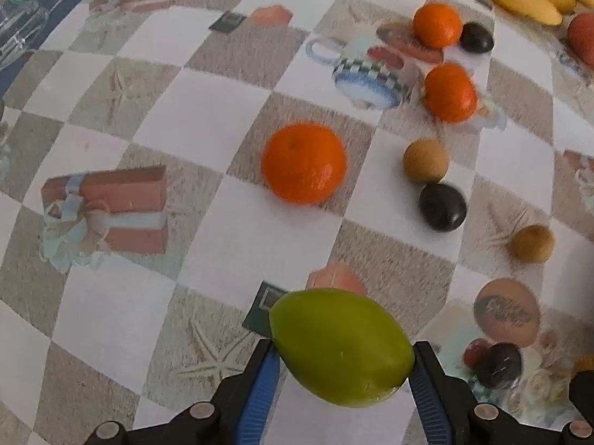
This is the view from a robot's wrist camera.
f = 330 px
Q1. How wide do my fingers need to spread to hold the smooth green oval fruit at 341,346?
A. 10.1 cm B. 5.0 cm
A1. B. 5.0 cm

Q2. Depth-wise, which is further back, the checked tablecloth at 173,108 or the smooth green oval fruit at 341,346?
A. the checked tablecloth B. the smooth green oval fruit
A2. A. the checked tablecloth

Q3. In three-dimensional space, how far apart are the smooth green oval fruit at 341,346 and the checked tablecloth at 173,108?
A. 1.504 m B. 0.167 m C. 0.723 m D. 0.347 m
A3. B. 0.167 m

